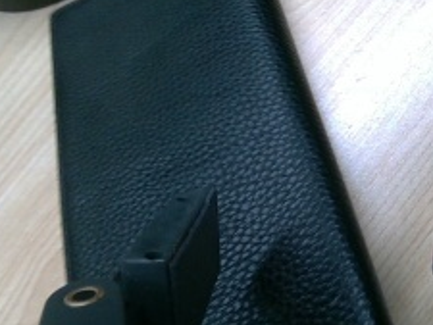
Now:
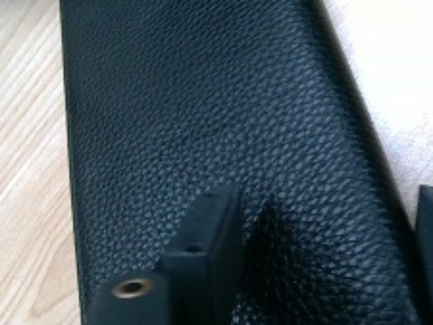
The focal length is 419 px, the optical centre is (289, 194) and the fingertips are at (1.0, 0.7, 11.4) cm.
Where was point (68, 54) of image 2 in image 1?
[58, 85]
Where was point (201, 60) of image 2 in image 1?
[184, 100]
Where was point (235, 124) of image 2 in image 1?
[215, 160]
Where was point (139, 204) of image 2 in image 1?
[125, 231]
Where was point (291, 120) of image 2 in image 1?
[265, 159]
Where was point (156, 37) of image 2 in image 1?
[143, 75]
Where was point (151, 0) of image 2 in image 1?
[139, 39]
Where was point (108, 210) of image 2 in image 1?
[96, 236]
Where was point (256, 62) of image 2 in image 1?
[236, 105]
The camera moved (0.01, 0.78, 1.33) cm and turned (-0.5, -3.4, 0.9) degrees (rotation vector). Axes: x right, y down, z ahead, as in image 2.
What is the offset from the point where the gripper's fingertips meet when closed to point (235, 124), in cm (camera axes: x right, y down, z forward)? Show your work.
Match in image 1: (215, 160)
Lens distortion: small
With the camera's turn undone = (215, 160) rotated by (0.5, 3.4, -0.9) degrees = (240, 158)
Shift in y = 158 - 124 = 34 px
Pixels from centre = 158 - 194 = -36 px
Depth = (focal length · move down - pixels from centre · move ahead) / shift = (419 · 0.78 - (-36) · 1.33) / 34 = (326.82 - (-47.88)) / 34 = 374.7 / 34 = 11.0 cm
Right of the camera = (x - centre x) · depth / focal length = (235 - 289) · 11.0 / 419 = -1.4 cm
Down from the camera = (y - centre y) · depth / focal length = (124 - 194) · 11.0 / 419 = -1.8 cm
From the fingertips = (right, down, depth) - fingertips = (-1.4, -1.8, 11.0) - (1.0, 0.7, 11.4) = (-2.4, -2.5, -0.4) cm
If I closed now, would that point be between the fingertips? no
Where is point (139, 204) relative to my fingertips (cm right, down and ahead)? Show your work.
Match in image 1: (125, 231)
Lens distortion: small
With the camera's turn undone = (125, 231) rotated by (0.5, 3.4, -0.9) degrees = (154, 229)
Shift in y = 229 - 204 = 25 px
Pixels from centre = 229 - 194 = 35 px
Depth = (focal length · move down - pixels from centre · move ahead) / shift = (419 · 0.78 - 35 · 1.33) / 25 = (326.82 - 46.55) / 25 = 280.27 / 25 = 11.2 cm
Right of the camera = (x - centre x) · depth / focal length = (139 - 289) · 11.2 / 419 = -4.0 cm
Down from the camera = (y - centre y) · depth / focal length = (204 - 194) · 11.2 / 419 = 0.3 cm
From the fingertips = (right, down, depth) - fingertips = (-4.0, 0.3, 11.2) - (1.0, 0.7, 11.4) = (-5.0, -0.4, -0.2) cm
If I closed now, would that point be between the fingertips? maybe
